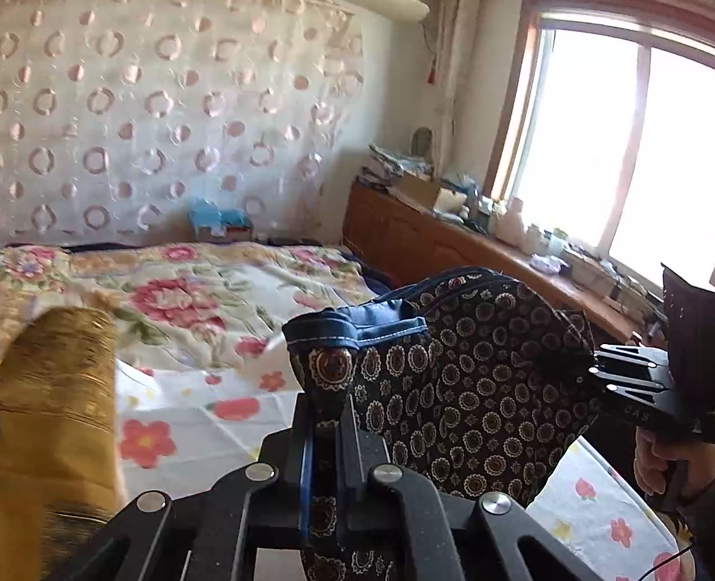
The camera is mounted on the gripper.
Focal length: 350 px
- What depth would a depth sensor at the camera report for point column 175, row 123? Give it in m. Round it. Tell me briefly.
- Roughly 1.5 m from the viewpoint.
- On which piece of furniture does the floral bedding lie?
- The bed
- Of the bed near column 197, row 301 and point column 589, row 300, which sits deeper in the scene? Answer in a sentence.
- Point column 589, row 300 is deeper.
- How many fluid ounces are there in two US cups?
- 16 fluid ounces
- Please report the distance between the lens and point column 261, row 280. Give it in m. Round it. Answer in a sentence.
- Its depth is about 1.1 m.
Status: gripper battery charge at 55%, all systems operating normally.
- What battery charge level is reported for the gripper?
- 55%
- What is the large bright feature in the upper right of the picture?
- A window
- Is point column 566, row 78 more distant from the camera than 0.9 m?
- yes
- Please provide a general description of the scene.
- The scene shows a bedroom with floral bedding and a patterned curtain along the far wall. Black grippers hold a dark patterned fabric item with blue trim in the foreground. Daylight enters on the right, above a wooden ledge crowded with assorted items.
